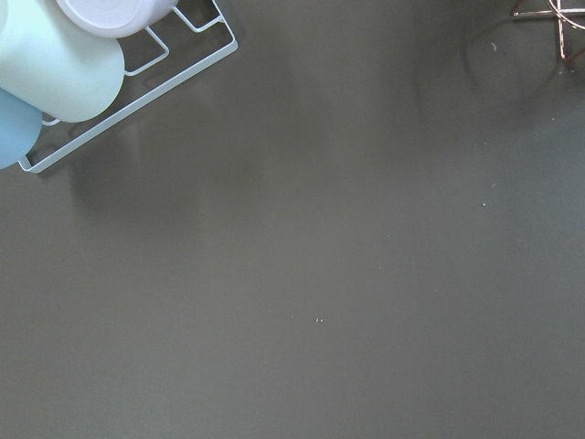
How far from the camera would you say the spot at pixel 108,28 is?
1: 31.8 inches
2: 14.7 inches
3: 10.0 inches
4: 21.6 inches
3
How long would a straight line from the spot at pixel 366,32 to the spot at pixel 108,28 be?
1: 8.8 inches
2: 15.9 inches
1
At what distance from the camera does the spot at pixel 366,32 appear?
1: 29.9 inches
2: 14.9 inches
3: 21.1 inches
2
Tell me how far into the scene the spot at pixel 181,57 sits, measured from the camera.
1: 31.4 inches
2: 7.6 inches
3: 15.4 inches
3
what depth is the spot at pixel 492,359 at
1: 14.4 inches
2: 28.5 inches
1
